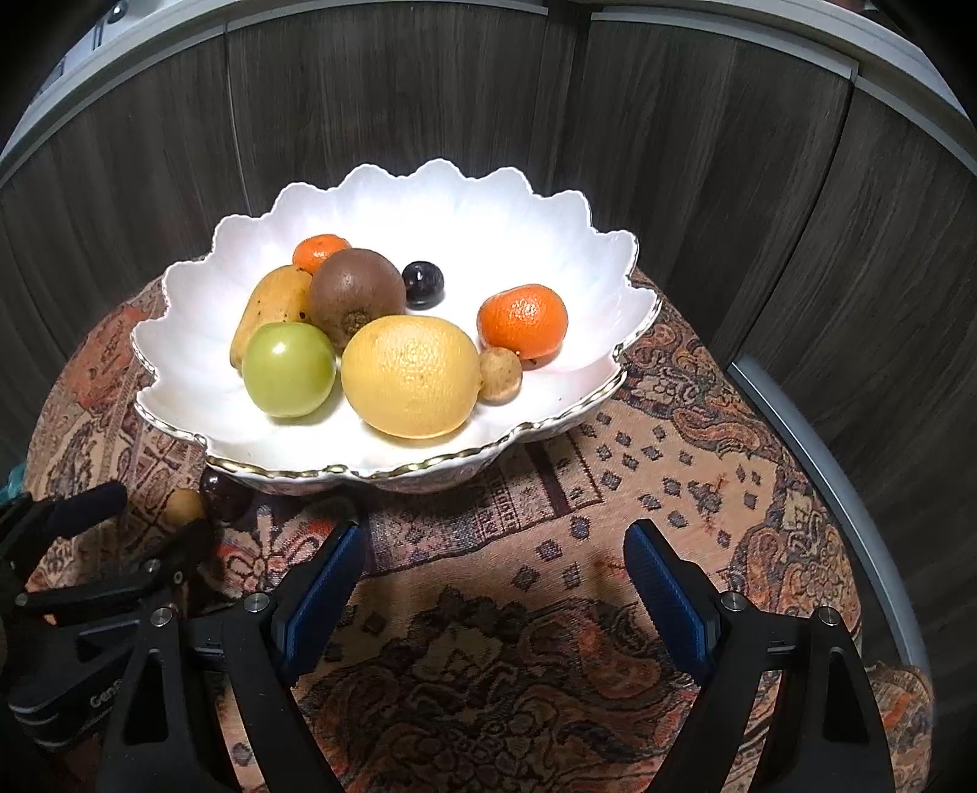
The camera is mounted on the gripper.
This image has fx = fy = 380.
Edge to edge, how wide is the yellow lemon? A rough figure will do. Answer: 58 millimeters
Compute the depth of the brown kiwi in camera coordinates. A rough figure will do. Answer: 172 millimeters
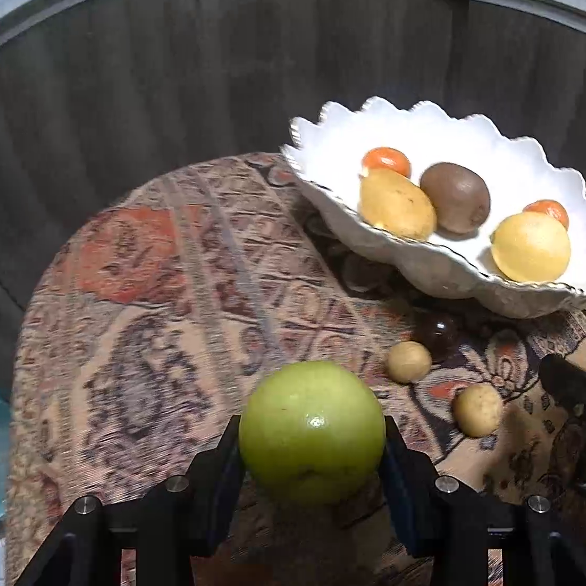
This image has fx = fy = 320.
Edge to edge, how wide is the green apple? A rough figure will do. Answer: 44 millimeters
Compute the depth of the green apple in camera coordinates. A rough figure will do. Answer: 86 millimeters
